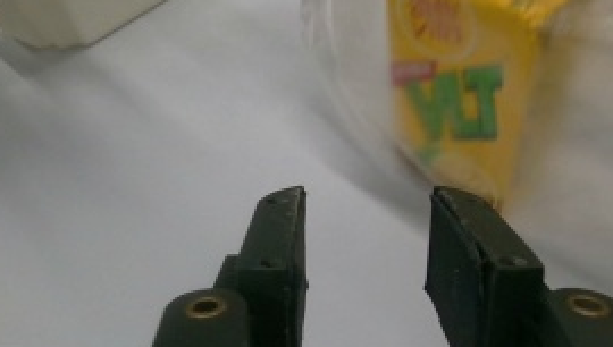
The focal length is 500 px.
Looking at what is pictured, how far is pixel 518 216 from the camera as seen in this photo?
8.74 inches

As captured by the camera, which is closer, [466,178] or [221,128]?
[466,178]

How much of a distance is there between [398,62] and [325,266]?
97mm

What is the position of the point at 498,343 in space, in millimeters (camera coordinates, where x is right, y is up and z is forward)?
(30, -27, 74)

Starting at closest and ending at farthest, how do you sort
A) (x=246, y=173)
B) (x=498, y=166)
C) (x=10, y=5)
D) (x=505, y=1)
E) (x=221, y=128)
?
1. (x=505, y=1)
2. (x=498, y=166)
3. (x=246, y=173)
4. (x=221, y=128)
5. (x=10, y=5)

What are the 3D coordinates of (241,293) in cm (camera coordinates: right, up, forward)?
(-1.0, -1.8, 7.5)

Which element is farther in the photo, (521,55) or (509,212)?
(509,212)

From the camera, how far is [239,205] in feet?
0.875

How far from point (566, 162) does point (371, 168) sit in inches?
3.85

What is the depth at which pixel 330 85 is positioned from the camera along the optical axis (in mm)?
317

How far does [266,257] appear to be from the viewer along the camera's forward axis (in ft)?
0.259

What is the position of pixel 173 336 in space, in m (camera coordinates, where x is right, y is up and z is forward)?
(-0.017, -0.021, 0.064)

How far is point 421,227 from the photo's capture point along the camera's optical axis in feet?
0.762

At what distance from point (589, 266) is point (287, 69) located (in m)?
0.221

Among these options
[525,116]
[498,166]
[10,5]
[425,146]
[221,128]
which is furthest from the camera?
[10,5]

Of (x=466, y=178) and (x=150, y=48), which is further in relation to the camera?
(x=150, y=48)

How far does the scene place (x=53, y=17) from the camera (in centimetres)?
38.0

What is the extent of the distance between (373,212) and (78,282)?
15.5 centimetres

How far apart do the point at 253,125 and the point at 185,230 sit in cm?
7.9

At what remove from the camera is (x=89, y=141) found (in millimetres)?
331

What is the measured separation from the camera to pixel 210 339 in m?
0.064

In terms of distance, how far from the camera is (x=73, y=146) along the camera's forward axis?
0.331 meters

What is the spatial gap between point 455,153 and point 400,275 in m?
0.060
